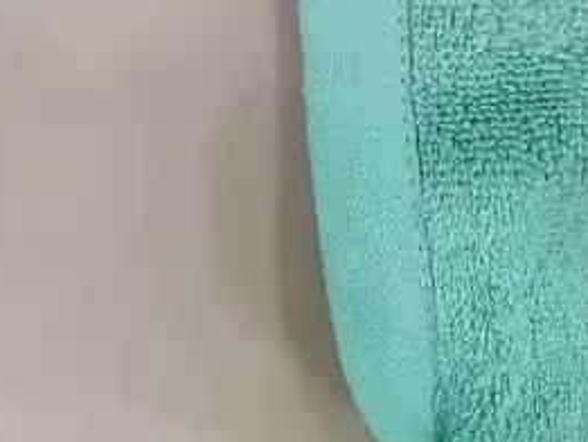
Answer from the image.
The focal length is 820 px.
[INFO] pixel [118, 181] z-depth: 14 cm.
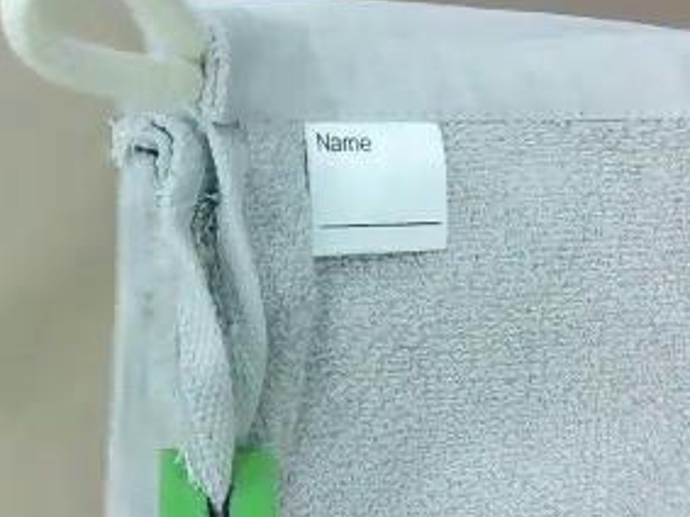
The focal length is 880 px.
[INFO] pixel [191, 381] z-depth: 14 cm.
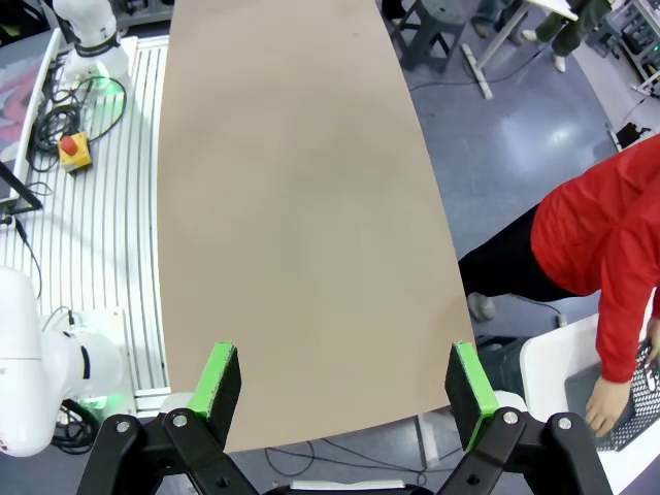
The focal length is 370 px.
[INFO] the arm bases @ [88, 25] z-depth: 63 cm.
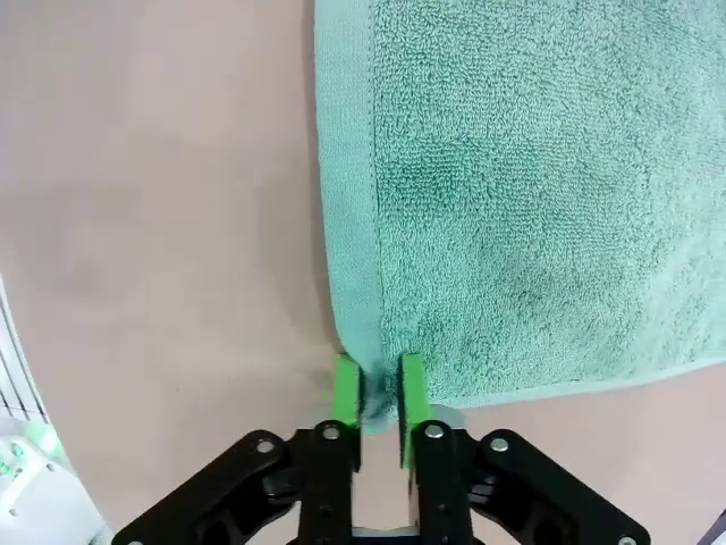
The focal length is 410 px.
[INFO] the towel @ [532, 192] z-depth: 13 cm.
